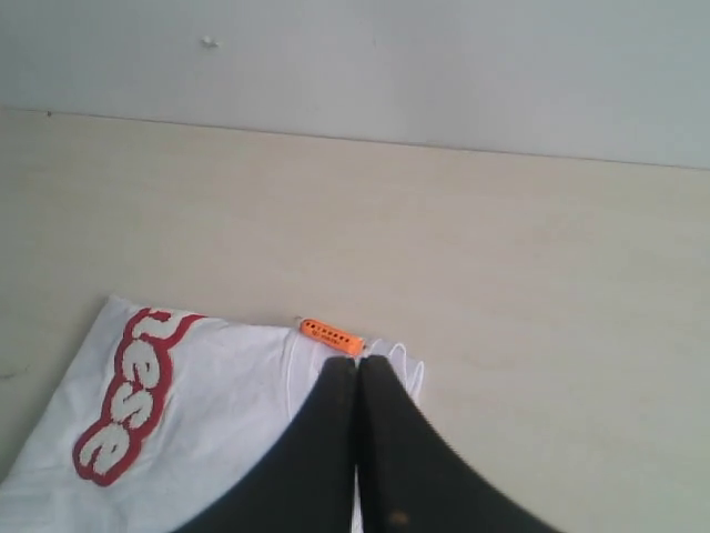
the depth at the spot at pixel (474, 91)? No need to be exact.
Around 0.45 metres.
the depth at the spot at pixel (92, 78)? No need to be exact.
Around 0.67 metres.
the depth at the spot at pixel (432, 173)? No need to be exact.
Around 0.53 metres.
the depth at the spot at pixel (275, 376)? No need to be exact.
Around 0.46 metres.
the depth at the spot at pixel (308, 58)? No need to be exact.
Around 0.48 metres.
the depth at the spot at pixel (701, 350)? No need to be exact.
Around 0.37 metres.
